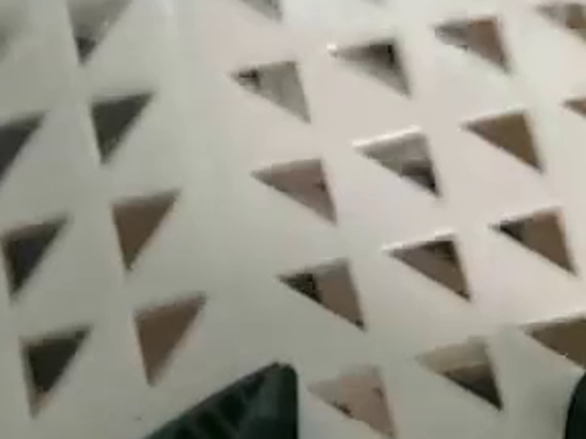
Input: Order the surface at (x=29, y=421) and the surface at (x=76, y=19) by distance to the camera: which is closest?
Output: surface at (x=29, y=421)
Input: how far away is the surface at (x=29, y=421) from the surface at (x=76, y=19)
I need it in centimetres. Digits only.
Output: 7.4
Input: camera to the surface at (x=197, y=192) distance pls
I need it in centimetres. Digits only.
Output: 16.2
Input: Estimate how far from the lens the surface at (x=497, y=43) is. I need it in centimetres. Digits only.
Output: 17.2
Input: How far back from the lens is the surface at (x=472, y=60)? I need it in centimetres. Digits only.
Output: 17.0
Input: How far into the scene is the surface at (x=180, y=1), counting from the camera? I need it in centimetres. Digits only.
Output: 17.4
Input: What distance separates the surface at (x=254, y=84) from the camera? I need it in centimetres. Digits only.
Output: 17.1
